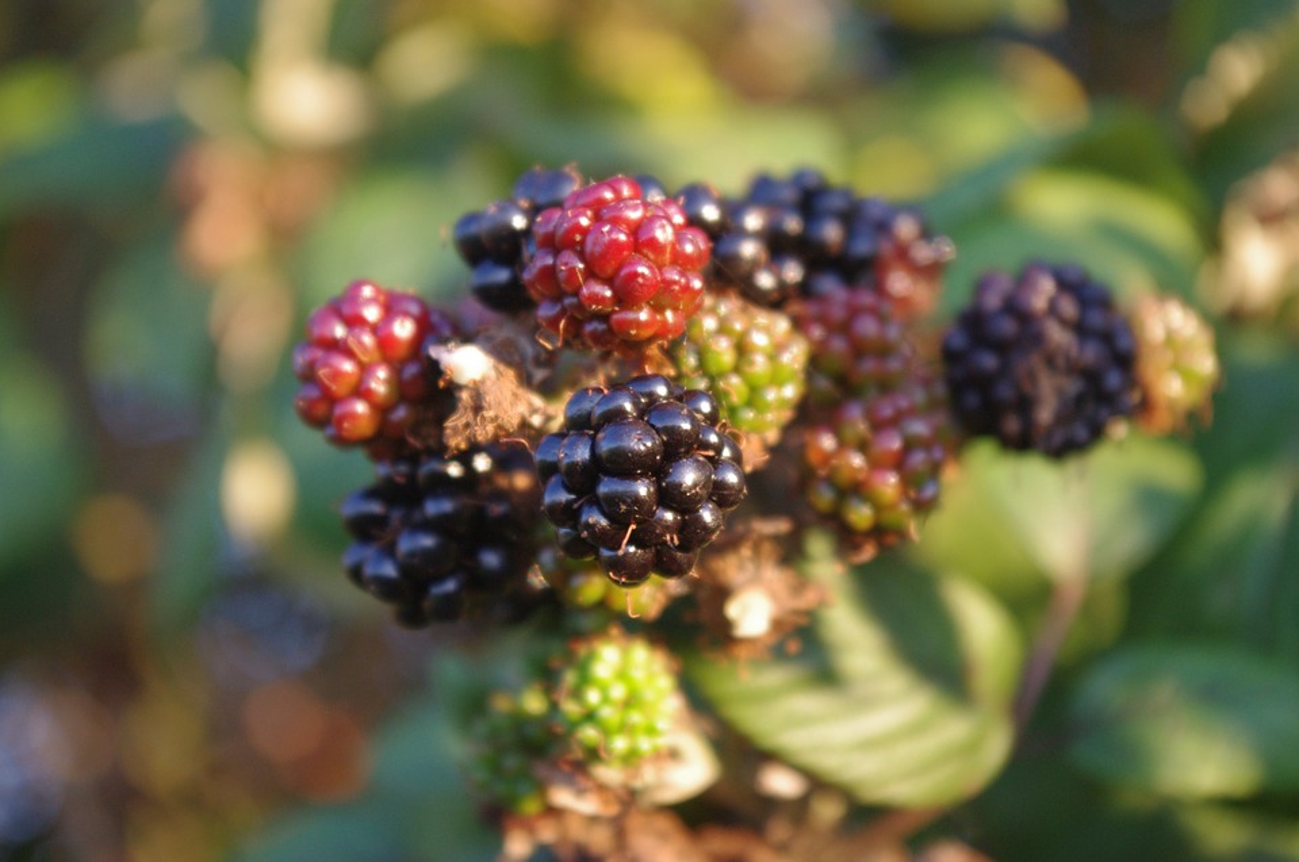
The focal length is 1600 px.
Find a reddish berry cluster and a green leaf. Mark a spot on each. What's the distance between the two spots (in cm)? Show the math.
Reddish berry cluster: pixel (616, 268), depth ≈ 13.4 cm
Green leaf: pixel (882, 686), depth ≈ 16.3 cm
Difference in the image plane ≈ 4.8 cm
Depth difference = 16.3 - 13.4 = 2.9 cm
Straight-line distance = sqrt(difference in the image plane^2 + depth difference^2) = sqrt(4.8^2 + 2.9^2) = 5.6 cm
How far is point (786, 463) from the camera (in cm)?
15.9
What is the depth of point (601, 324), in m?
0.137
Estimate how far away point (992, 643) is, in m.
0.170
